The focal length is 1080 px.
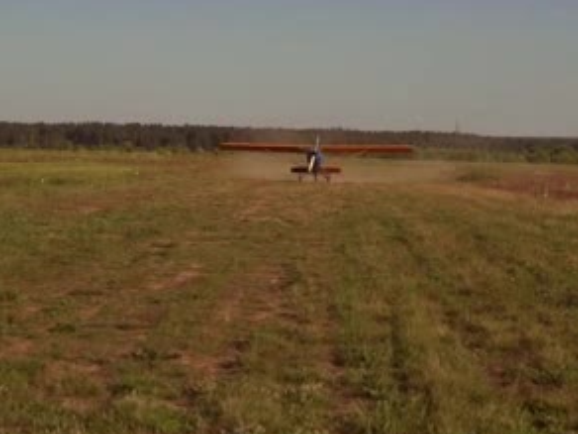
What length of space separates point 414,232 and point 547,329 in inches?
482

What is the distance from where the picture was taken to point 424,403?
7.93 m

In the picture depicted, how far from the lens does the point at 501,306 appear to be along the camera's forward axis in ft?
43.6

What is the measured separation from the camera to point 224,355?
389 inches

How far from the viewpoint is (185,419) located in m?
7.43

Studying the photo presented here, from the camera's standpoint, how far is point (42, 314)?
12127mm

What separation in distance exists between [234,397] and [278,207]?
25525mm

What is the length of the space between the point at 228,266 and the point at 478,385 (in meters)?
9.09

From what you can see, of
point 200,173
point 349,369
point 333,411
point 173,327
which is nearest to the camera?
point 333,411

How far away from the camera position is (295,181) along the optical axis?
56540 millimetres

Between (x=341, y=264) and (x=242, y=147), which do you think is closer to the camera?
(x=341, y=264)

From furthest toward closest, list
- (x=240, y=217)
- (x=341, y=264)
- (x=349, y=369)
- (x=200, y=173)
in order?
(x=200, y=173), (x=240, y=217), (x=341, y=264), (x=349, y=369)

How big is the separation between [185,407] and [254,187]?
135 ft

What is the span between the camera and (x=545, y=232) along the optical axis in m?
24.7

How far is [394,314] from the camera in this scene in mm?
12313

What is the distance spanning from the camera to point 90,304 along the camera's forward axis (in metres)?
13.1

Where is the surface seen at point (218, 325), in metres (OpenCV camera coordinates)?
(-0.74, 1.15, 11.52)

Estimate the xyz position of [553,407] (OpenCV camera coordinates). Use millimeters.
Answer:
(1929, 1385, 7995)

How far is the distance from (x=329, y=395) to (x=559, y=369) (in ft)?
7.51

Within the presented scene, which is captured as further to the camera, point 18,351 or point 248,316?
point 248,316

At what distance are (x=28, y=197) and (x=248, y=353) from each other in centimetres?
2797

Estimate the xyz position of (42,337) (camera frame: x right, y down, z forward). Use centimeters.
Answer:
(-241, 118, 1064)

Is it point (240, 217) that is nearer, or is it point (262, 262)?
point (262, 262)
